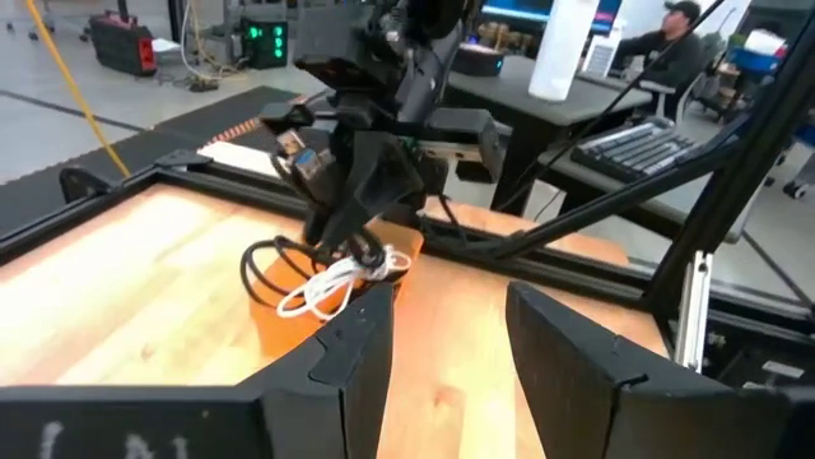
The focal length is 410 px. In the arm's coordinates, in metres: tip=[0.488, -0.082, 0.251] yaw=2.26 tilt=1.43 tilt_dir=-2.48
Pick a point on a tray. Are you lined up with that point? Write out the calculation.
Tray: at (274, 319)
Going straight down, the gripper lands: below the image
Gap right in the image ~ -0.095 m
Gap up in the image ~ 0.188 m
Image right, in the arm's axes = (cos(yaw), sin(yaw)) = (cos(2.26), sin(2.26)) = (-0.636, 0.772)
Image up, in the arm's axes = (-sin(yaw), cos(yaw)) = (-0.772, -0.636)
Move = gap right * image right + gap up * image up = -0.095 * (-0.636, 0.772) + 0.188 * (-0.772, -0.636) = (-0.085, -0.193) m
New position = tip + move = (0.488, -0.082) + (-0.085, -0.193) = (0.403, -0.275) m
Distance to move = sqrt((-0.085)**2 + (-0.193)**2) = 0.211 m
Lined up (within 0.02 m)? 0.211 >= 0.02, so no
